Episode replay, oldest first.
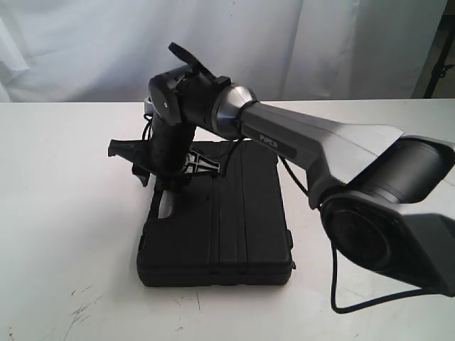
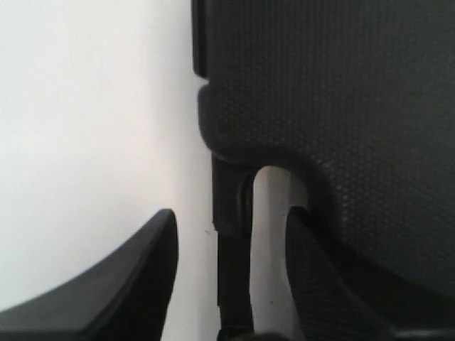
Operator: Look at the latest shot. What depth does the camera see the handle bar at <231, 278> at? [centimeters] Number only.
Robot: 14.9
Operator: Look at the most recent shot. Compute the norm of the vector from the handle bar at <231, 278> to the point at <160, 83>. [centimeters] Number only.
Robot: 9.6
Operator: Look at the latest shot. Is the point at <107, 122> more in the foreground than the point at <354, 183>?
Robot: no
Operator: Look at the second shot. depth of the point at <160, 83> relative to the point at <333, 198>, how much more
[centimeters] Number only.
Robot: 6.9
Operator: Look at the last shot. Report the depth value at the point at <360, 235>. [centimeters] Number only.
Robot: 10.0
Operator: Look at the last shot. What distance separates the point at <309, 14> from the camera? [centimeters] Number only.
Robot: 9.6
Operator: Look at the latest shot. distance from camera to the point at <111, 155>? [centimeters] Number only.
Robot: 18.4
